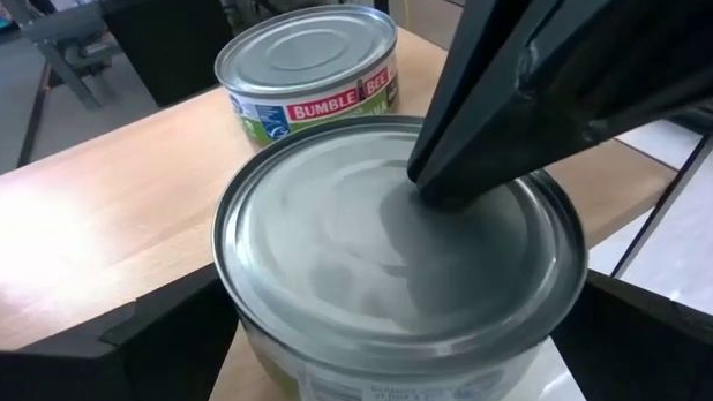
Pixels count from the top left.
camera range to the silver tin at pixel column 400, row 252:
0.09 m
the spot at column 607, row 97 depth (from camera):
0.07 m
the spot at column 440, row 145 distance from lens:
0.09 m
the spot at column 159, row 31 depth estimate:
2.12 m
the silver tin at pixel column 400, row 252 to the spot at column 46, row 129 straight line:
3.17 m
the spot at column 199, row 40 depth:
2.25 m
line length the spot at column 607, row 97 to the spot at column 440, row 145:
0.04 m
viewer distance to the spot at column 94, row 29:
2.33 m
